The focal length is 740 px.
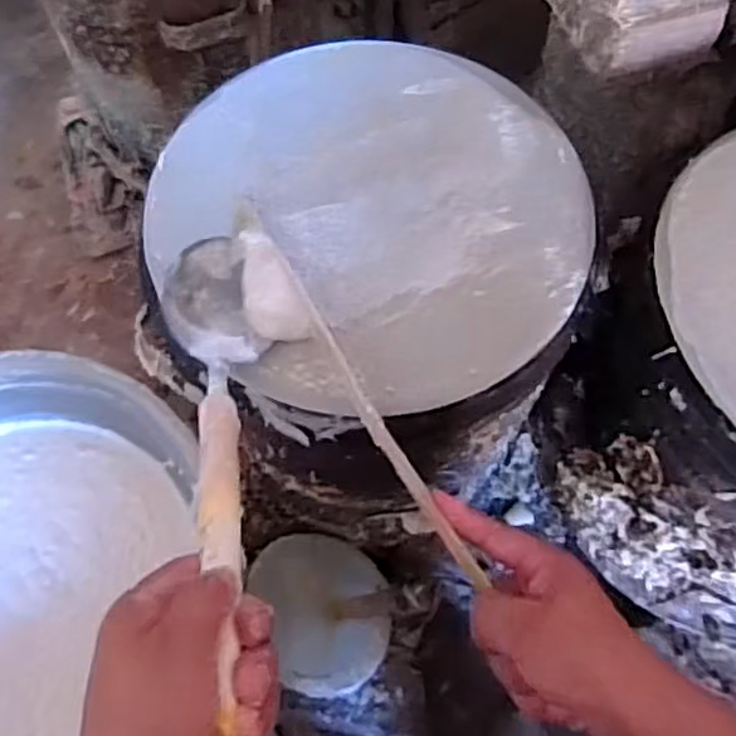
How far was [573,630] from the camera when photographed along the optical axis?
1.406 ft

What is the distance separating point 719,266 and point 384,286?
264 mm

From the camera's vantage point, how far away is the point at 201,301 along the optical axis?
1.814 feet

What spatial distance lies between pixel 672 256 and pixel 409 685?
30.37 inches

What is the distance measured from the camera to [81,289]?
62.83 inches

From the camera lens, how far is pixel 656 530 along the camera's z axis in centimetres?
73.8

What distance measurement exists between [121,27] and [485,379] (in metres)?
0.57

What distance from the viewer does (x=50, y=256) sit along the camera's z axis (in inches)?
62.64

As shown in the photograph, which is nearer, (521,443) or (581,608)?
(581,608)

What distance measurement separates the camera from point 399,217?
0.60 m

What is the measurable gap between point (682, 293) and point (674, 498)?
0.19 metres

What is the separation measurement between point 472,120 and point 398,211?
4.83 inches

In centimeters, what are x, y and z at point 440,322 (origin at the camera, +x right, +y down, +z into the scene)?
(5.4, -4.0, 56.9)

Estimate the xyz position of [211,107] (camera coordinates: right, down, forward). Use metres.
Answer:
(-0.147, -0.246, 0.647)

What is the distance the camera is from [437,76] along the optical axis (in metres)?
0.66

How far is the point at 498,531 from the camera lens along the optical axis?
47.3cm

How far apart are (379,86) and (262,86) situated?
11.2 centimetres

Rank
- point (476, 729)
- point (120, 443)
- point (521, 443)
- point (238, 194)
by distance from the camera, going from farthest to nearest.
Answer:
point (476, 729)
point (521, 443)
point (120, 443)
point (238, 194)

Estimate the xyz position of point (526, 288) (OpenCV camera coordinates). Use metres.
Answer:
(0.121, -0.067, 0.578)

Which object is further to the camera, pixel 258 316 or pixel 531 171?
pixel 531 171

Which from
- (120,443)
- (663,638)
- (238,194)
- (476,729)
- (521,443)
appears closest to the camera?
(238,194)

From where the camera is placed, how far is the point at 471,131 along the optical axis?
63.3 centimetres

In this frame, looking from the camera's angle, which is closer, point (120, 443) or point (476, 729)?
point (120, 443)
